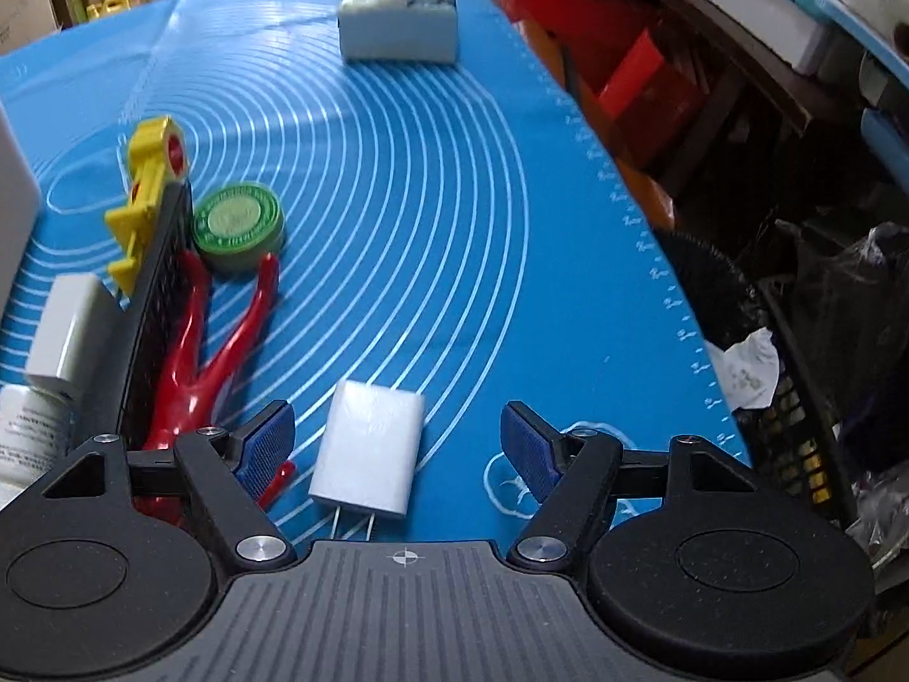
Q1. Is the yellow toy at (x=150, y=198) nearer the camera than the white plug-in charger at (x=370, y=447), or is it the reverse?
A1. the white plug-in charger

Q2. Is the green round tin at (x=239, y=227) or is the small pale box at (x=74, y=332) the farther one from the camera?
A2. the green round tin

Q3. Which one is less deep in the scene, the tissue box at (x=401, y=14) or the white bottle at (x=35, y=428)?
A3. the white bottle

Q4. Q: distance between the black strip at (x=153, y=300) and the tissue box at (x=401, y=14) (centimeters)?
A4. 26.9 centimeters

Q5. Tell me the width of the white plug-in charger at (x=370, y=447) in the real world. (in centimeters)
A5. 3.5 centimeters

